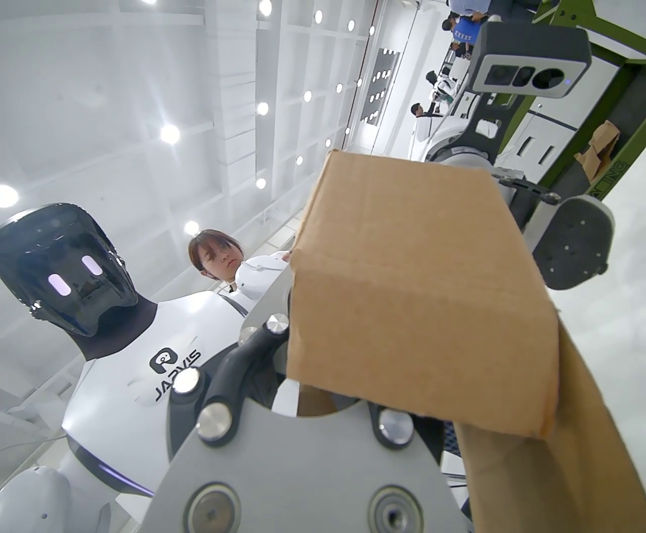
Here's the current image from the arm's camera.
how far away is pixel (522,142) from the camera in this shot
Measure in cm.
99.5 centimeters
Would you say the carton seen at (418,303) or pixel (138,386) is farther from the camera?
pixel (138,386)
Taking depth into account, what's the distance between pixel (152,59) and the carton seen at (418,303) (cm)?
416.3 centimeters
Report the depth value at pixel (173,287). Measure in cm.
417.7 centimeters
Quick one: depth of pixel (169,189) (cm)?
364.9 centimeters
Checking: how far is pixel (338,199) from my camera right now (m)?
0.092 meters
